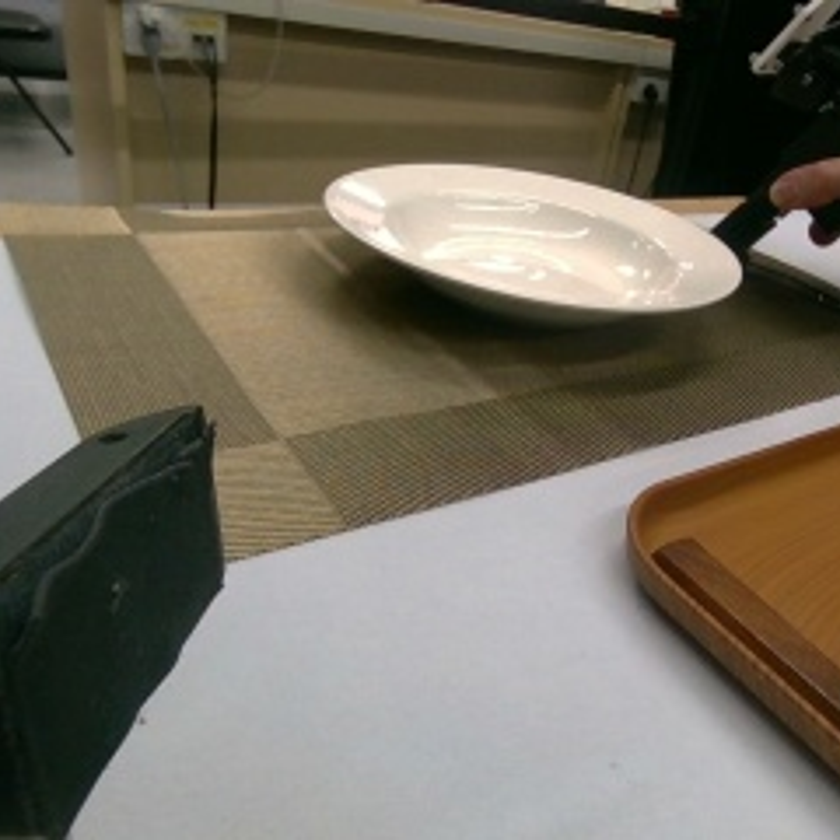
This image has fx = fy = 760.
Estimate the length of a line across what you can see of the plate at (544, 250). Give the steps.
Real span: about 19.6 cm
Opposite edges: (327, 206), (732, 287)
Span in pixels = sqrt((732 - 327)^2 + (287 - 206)^2) = 413 px
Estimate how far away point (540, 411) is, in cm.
29.9
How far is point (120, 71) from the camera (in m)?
1.32
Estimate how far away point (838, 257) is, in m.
0.59
